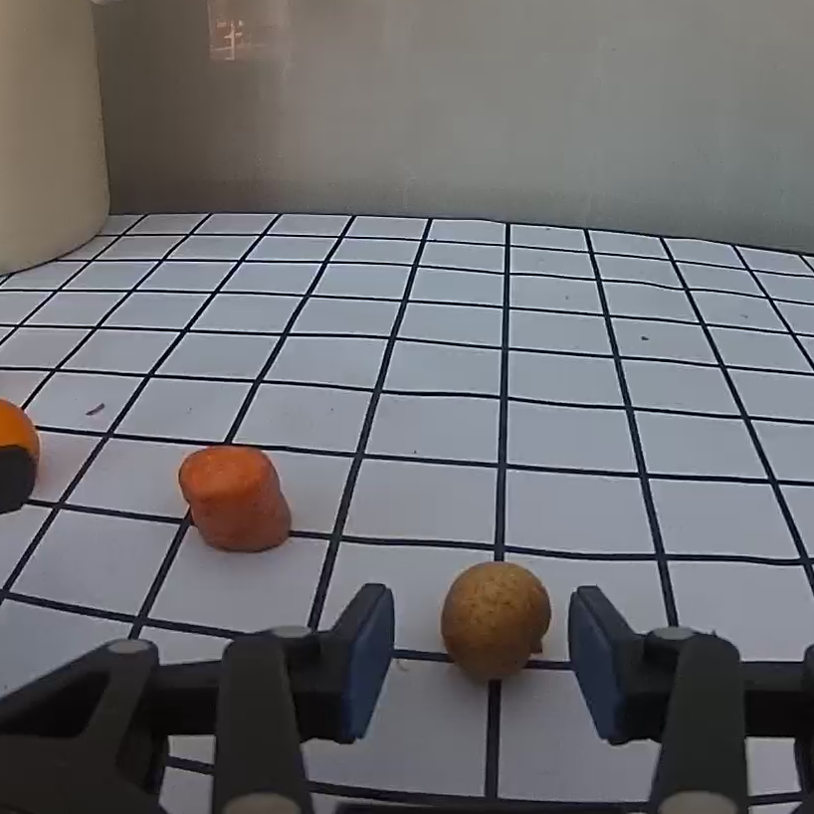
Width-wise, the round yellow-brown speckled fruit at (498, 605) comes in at 2.5 centimetres.
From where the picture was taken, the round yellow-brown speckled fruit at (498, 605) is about 16.6 centimetres away.
